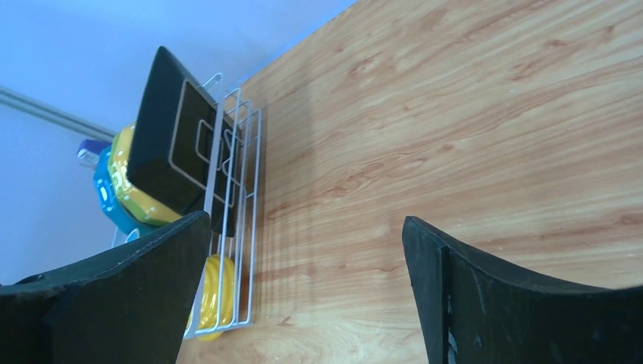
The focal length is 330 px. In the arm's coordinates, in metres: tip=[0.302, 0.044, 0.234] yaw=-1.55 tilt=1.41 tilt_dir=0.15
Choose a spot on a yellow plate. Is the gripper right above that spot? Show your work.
Yellow plate: at (145, 208)
Where the gripper would land: (463, 285)
Gap right in the image ≈ -0.385 m
Gap up in the image ≈ 0.133 m
Image right, in the arm's axes = (cos(yaw), sin(yaw)) = (cos(-1.55), sin(-1.55)) = (0.021, -1.000)
Image up, in the arm's axes = (-sin(yaw), cos(yaw)) = (1.000, 0.021)
Move = gap right × image right + gap up × image up = -0.385 × (0.021, -1.000) + 0.133 × (1.000, 0.021) = (0.125, 0.388) m
Goal = tip + move = (0.302, 0.044) + (0.125, 0.388) = (0.427, 0.432) m
Distance to move = √(0.125² + 0.388²) = 0.408 m
Lined up (within 0.02 m)? 0.408 ≥ 0.02, so no
